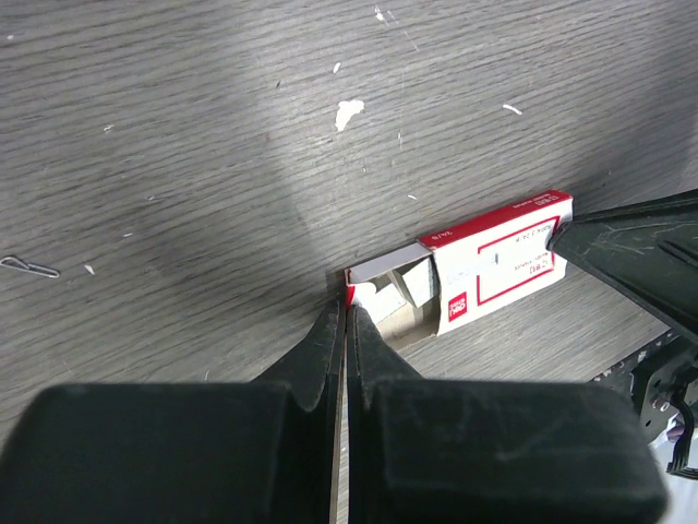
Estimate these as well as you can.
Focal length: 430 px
1. The red label seen at (456, 305) is to the right of the end effector, true? Yes or no?
yes
2. How far ahead of your fingertips is the box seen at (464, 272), counting only the way the gripper faces?
~0.6 inches
3. In the direction the gripper is pointing, how far off is the red label seen at (456, 305)?
~0.3 inches
4. How far should you strafe to line up with the box?
right by 1.7 inches
